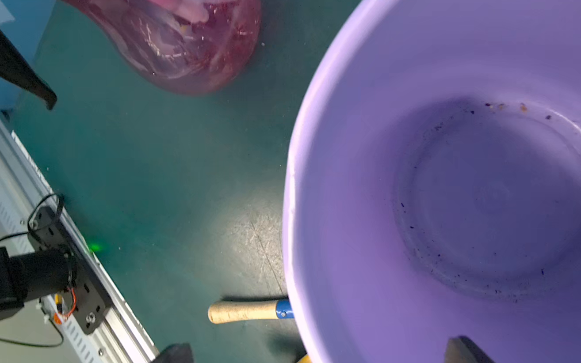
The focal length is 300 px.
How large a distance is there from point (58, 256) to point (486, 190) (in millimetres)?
549

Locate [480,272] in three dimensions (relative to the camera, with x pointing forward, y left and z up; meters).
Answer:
(0.239, -0.160, -0.071)

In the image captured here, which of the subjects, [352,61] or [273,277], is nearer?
[352,61]

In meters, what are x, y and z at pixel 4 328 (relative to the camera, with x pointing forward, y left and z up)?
(0.556, 0.520, -0.251)

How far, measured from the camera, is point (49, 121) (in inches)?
19.48

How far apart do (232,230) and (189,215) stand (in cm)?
6.5

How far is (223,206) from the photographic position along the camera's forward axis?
0.352 m

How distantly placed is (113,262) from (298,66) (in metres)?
0.360

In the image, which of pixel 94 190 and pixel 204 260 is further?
pixel 94 190

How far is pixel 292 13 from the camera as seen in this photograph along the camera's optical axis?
12.47 inches

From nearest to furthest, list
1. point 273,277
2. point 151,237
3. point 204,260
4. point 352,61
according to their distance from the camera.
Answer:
point 352,61, point 273,277, point 204,260, point 151,237

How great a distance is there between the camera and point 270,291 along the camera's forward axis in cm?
32.6

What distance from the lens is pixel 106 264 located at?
43.9 centimetres

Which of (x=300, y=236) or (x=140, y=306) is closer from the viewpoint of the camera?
(x=300, y=236)

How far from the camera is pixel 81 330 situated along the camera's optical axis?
46.0 cm

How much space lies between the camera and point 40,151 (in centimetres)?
50.4

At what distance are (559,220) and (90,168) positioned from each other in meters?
0.555

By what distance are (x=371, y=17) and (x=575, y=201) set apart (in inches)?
8.84

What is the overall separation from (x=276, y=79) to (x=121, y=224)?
290 millimetres

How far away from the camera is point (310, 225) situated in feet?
0.391

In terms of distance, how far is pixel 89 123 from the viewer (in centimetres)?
45.4

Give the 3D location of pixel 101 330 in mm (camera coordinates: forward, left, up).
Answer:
(442, 278, -206)

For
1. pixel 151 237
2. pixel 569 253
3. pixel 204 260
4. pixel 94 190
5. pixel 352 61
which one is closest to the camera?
pixel 352 61
